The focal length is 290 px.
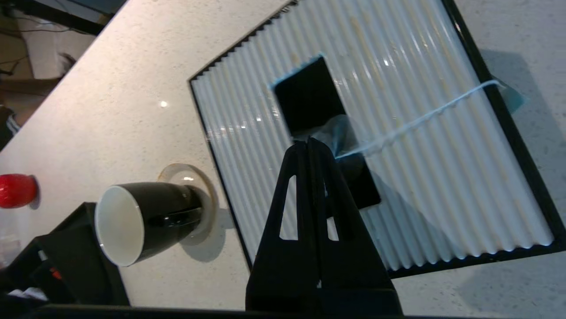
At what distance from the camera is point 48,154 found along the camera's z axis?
0.588m

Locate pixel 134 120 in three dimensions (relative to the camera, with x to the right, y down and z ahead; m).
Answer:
(-0.231, -0.059, 0.439)

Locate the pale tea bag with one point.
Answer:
[338, 133]

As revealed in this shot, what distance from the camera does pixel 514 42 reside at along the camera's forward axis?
206 mm

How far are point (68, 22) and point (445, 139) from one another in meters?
1.591

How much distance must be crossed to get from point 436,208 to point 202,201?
32.0 centimetres

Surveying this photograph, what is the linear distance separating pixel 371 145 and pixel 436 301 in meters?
0.200

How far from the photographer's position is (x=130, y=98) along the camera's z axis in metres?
0.440

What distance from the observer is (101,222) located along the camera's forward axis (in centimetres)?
33.5

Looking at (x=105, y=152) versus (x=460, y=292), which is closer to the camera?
(x=460, y=292)

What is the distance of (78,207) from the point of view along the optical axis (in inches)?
19.74

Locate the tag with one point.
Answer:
(508,90)

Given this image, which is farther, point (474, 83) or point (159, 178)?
point (159, 178)

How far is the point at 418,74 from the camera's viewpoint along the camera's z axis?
0.103 meters

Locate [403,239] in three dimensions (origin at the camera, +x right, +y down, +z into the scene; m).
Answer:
(0.047, 0.031, 0.112)

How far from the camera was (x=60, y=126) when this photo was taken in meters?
0.554

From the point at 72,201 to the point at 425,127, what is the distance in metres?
0.651

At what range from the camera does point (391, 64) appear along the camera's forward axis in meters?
0.107

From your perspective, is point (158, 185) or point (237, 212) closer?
point (237, 212)
